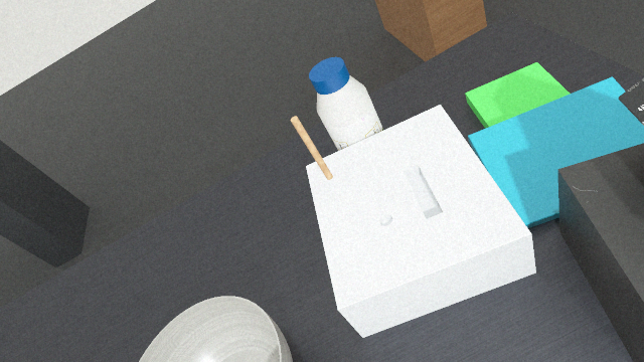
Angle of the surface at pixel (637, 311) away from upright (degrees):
0 degrees
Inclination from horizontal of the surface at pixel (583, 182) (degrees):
0 degrees
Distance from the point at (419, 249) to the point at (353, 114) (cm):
13 cm
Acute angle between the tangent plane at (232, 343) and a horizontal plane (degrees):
47 degrees
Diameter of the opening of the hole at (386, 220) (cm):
1 cm
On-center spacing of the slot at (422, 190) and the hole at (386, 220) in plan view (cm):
3 cm
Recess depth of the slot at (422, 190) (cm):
1 cm
